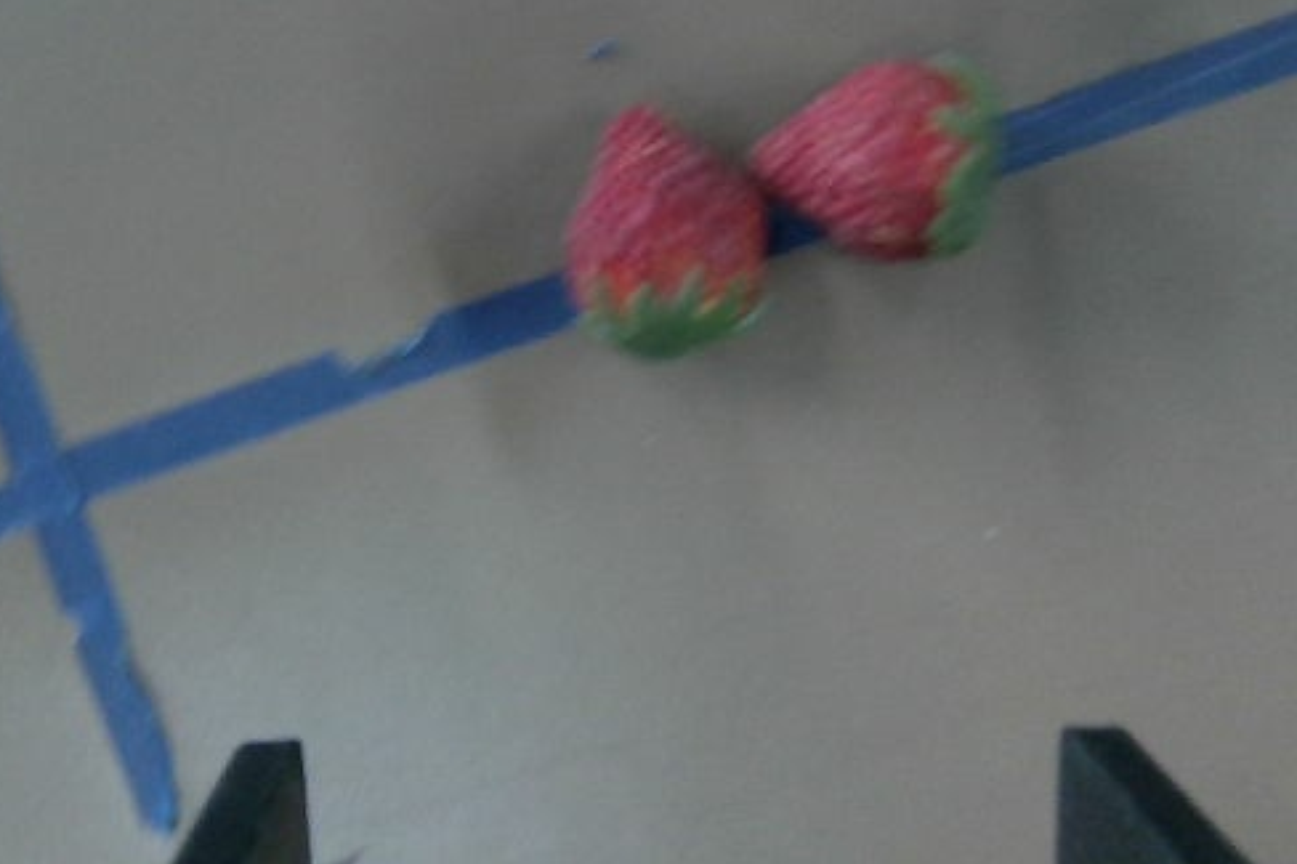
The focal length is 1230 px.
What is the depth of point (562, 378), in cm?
20.8
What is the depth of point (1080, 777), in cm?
13.9
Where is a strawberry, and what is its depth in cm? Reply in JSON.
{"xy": [668, 221], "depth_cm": 18.0}
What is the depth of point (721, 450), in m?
0.210
